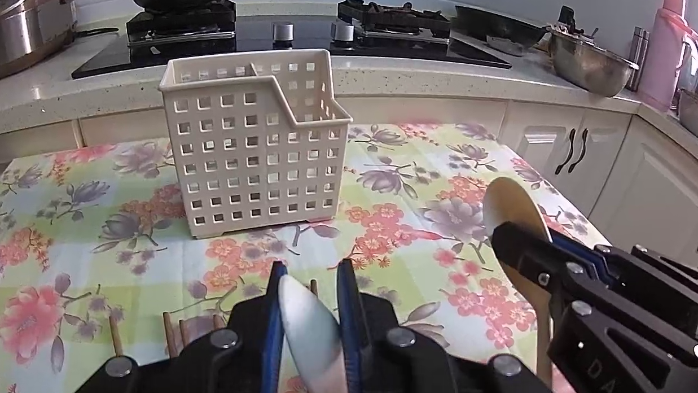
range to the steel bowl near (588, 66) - 55.0 cm
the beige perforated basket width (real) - 14.0 cm
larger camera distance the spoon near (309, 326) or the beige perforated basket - the beige perforated basket
